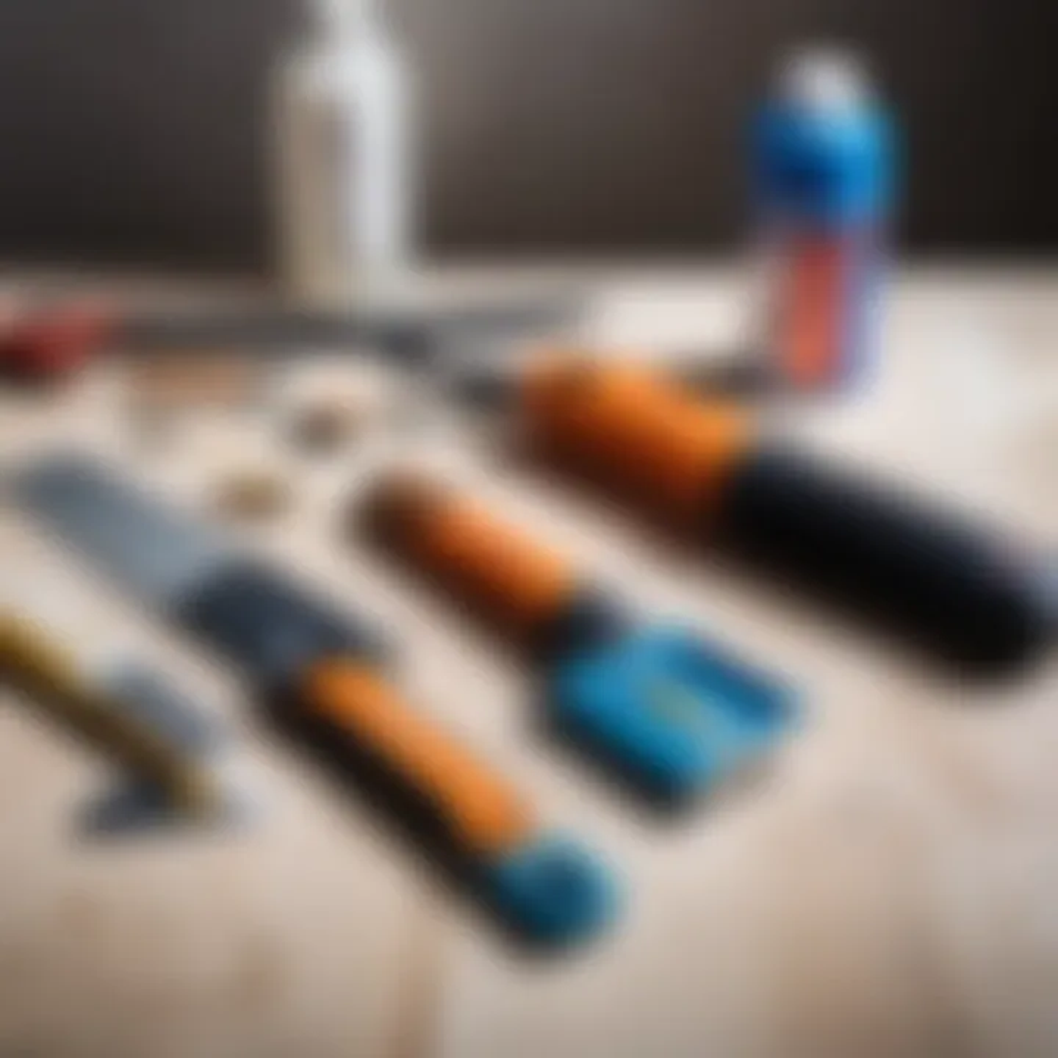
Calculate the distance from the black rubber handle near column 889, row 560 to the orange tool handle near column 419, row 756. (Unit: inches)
7.6

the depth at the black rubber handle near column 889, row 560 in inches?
37.3

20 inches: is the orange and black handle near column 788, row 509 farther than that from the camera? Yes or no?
Yes

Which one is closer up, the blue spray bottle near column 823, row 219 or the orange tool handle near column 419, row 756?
orange tool handle

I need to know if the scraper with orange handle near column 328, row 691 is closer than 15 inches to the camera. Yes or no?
No

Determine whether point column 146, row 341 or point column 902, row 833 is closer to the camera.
point column 902, row 833

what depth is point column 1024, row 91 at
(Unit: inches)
51.2

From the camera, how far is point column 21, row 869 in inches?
33.4

